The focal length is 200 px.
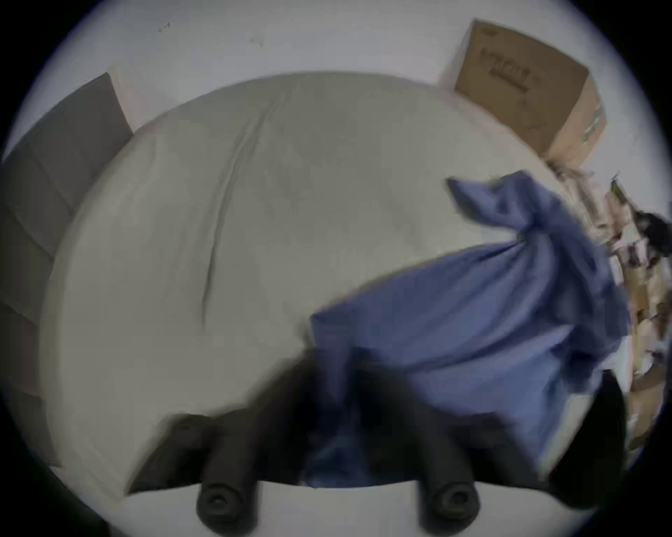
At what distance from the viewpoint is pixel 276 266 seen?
12.8cm

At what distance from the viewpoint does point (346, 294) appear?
4.76 inches

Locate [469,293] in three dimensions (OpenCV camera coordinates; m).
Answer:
(0.116, 0.021, 0.148)

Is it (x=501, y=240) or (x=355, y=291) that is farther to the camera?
(x=501, y=240)

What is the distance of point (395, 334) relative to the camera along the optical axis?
13.3cm

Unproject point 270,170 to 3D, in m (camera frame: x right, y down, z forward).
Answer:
(-0.064, -0.096, 0.172)

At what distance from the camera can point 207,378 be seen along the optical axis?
0.095 metres

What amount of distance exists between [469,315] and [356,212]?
0.130m

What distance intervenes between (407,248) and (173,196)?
9.61 inches

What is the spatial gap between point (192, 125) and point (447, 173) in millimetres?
475

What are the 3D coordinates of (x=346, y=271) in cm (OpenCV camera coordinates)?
(0.7, 0.1, 12.8)

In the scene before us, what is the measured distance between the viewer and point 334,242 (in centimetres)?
13.6

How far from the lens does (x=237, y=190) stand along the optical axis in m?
0.160

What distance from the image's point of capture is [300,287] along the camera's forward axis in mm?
122

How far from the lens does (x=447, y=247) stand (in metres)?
0.138

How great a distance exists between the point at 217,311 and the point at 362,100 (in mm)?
392

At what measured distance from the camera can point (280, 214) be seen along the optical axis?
147mm

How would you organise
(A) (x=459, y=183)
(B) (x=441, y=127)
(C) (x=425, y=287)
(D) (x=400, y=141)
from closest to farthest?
(C) (x=425, y=287) → (A) (x=459, y=183) → (D) (x=400, y=141) → (B) (x=441, y=127)

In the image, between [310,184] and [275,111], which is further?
[275,111]

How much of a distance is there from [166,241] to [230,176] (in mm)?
90

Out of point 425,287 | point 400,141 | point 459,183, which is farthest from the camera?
point 400,141

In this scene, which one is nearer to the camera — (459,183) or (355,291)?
(355,291)

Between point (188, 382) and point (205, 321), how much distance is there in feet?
0.147
